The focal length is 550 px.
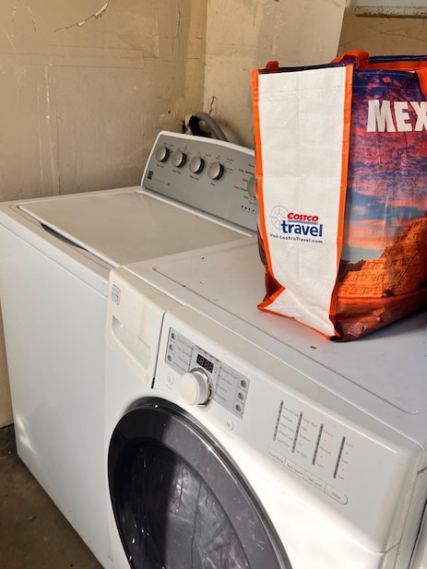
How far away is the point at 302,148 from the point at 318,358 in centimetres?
29

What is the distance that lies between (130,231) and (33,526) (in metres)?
0.90

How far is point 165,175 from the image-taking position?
5.42 feet

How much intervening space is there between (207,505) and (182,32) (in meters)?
1.42

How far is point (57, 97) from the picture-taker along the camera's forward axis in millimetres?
1543

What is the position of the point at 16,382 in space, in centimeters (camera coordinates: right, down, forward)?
(-58, 29, 158)

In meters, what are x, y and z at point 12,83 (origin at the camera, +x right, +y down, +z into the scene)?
(-0.53, -0.52, 1.46)

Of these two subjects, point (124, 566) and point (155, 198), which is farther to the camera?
point (155, 198)

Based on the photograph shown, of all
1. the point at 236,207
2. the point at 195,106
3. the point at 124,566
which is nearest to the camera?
the point at 124,566

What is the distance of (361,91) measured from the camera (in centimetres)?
71

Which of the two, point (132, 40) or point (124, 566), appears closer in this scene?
point (124, 566)

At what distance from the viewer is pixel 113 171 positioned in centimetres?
173

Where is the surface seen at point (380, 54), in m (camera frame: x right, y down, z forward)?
(0.38, -0.51, 1.28)

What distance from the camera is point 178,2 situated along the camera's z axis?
1.68 meters

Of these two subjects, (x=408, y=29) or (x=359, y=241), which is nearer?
(x=359, y=241)

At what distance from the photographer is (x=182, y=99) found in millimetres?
1799

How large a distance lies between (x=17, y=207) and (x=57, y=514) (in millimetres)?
891

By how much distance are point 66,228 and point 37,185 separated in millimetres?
365

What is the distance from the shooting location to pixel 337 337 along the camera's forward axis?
32.2 inches

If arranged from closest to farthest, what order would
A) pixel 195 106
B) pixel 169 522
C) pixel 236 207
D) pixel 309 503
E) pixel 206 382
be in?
pixel 309 503, pixel 206 382, pixel 169 522, pixel 236 207, pixel 195 106

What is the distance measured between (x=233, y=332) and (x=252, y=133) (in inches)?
40.0

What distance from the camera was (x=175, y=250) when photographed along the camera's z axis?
1221 mm

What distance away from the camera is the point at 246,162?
1.46m
